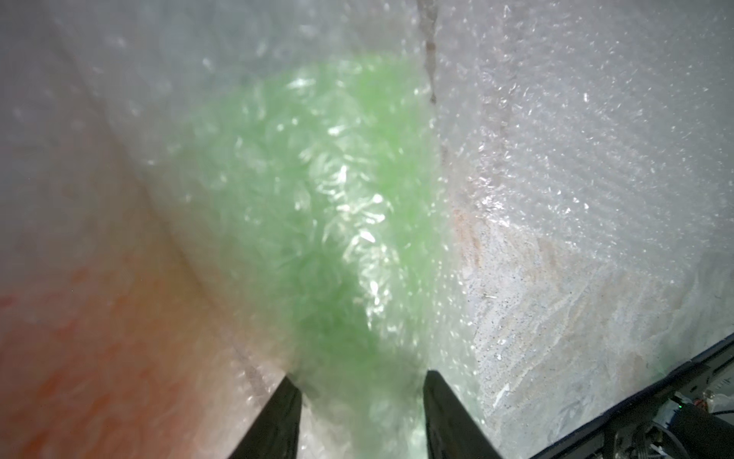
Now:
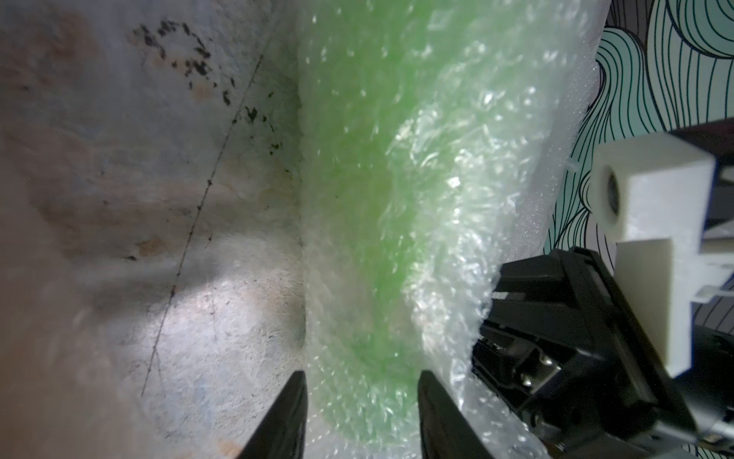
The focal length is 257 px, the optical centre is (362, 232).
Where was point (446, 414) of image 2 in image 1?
on the gripper
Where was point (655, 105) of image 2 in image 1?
out of view
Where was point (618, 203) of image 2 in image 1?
moved
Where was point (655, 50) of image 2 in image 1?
out of view
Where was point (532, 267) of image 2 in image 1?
moved
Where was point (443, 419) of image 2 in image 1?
on the gripper
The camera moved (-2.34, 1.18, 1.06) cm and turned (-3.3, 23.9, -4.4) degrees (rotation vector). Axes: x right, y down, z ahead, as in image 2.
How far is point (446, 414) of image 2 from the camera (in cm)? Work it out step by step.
Match in image 1: it moves with the camera, so can't triangulate
Depth by eye ≈ 7.2 cm
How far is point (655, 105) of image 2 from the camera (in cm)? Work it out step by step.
Match in image 1: out of view, so can't triangulate
Depth by eye ≈ 45.8 cm
